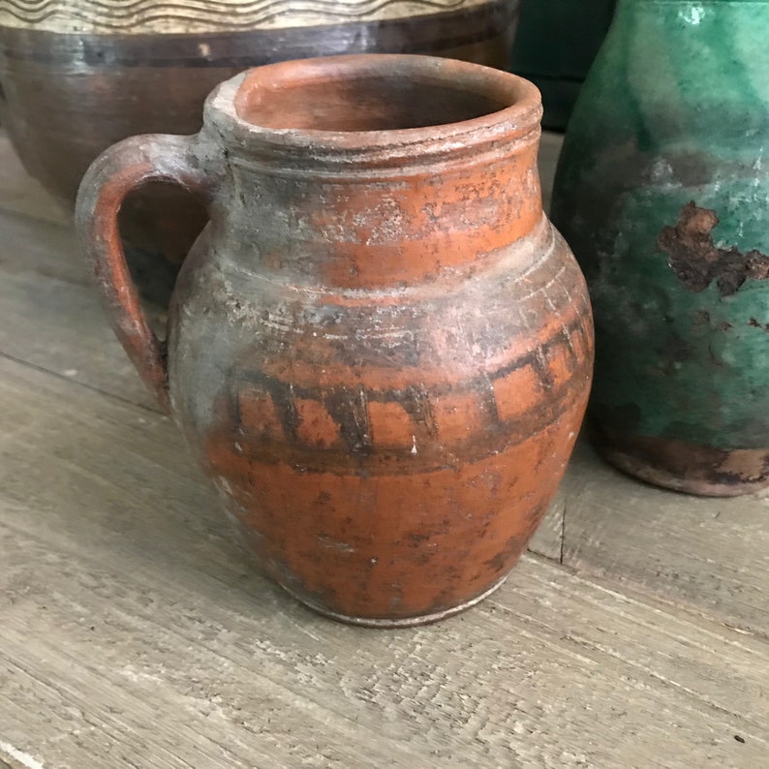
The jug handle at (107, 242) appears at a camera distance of 17.6 inches.
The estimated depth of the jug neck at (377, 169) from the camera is 15.6 inches.
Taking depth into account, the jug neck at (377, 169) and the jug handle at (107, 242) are 4.2 inches apart.
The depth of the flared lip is 15.4 inches.
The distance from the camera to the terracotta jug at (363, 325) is 16.1 inches.
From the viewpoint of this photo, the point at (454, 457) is 16.5 inches away.
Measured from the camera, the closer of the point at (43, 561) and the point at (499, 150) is the point at (499, 150).
